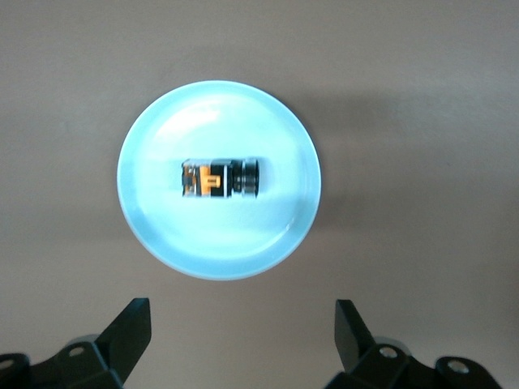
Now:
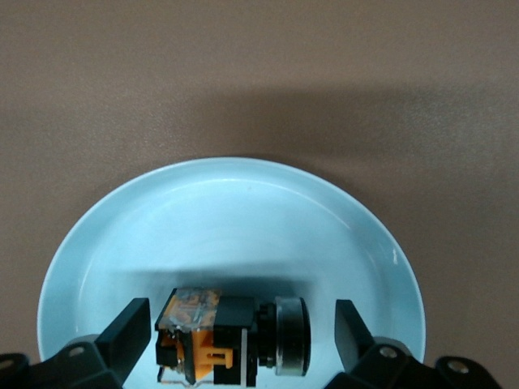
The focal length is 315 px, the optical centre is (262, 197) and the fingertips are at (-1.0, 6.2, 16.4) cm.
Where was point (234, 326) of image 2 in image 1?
[221, 165]
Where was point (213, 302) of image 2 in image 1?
[210, 158]
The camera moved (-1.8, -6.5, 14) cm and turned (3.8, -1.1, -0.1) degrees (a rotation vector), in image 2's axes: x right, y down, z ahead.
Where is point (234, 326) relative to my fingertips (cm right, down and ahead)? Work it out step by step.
Match in image 1: (221, 165)
Lens distortion: small
Without the rotation = (221, 165) rotated by (-3.8, 1.1, 0.1) degrees = (227, 186)
Parallax in y = 186 - 326 = -140 px
Pixels from centre = 186 - 197 = -11 px
Depth = (focal length × move down - pixels from centre × move ahead) / parallax = (315 × (-6.5) - (-11) × 14) / (-140) = (-2047.5 - (-154)) / (-140) = -1893.5 / (-140) = 13.5 cm
Right of the camera = (x - centre x) × depth / focal length = (234 - 262) × 13.5 / 315 = -1.2 cm
Down from the camera = (y - centre y) × depth / focal length = (326 - 197) × 13.5 / 315 = 5.5 cm
From the fingertips = (right, down, depth) - fingertips = (-1.2, 5.5, 13.5) - (-1.0, 6.2, 16.4) = (-0.2, -0.7, -2.9) cm
Between the fingers? maybe
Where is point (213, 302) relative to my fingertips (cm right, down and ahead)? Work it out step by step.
Match in image 1: (210, 158)
Lens distortion: small
Without the rotation = (210, 158) rotated by (-3.8, 1.1, 0.1) degrees = (217, 179)
Parallax in y = 179 - 302 = -123 px
Pixels from centre = 179 - 197 = -18 px
Depth = (focal length × move down - pixels from centre × move ahead) / parallax = (315 × (-6.5) - (-18) × 14) / (-123) = (-2047.5 - (-252)) / (-123) = -1795.5 / (-123) = 14.6 cm
Right of the camera = (x - centre x) × depth / focal length = (213 - 262) × 14.6 / 315 = -2.3 cm
Down from the camera = (y - centre y) × depth / focal length = (302 - 197) × 14.6 / 315 = 4.9 cm
From the fingertips = (right, down, depth) - fingertips = (-2.3, 4.9, 14.6) - (-1.0, 6.2, 16.4) = (-1.3, -1.3, -1.8) cm
Between the fingers? maybe
